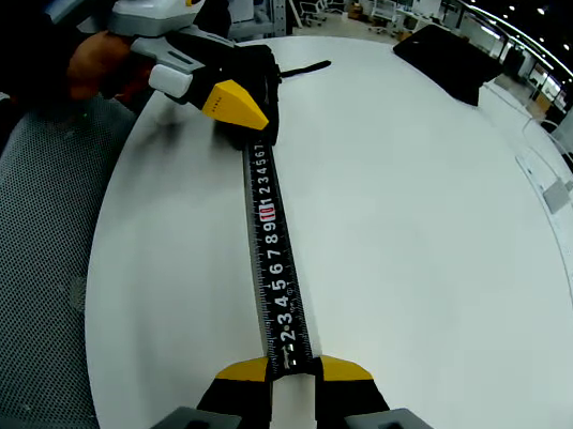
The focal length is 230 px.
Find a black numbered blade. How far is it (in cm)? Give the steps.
Position in the image: (276, 288)
Edges: (253, 262), (292, 254)
Size in pixels = sqrt((292 - 253)**2 + (262 - 254)**2) = 40 px
Physical size ~ 2.3 cm
Depth = focal length * physical size / size in pixels = 230 * 2.3 / 40 = 13.2 cm
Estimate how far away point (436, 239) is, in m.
0.15
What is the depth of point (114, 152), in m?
0.22
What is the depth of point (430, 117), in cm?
21.5
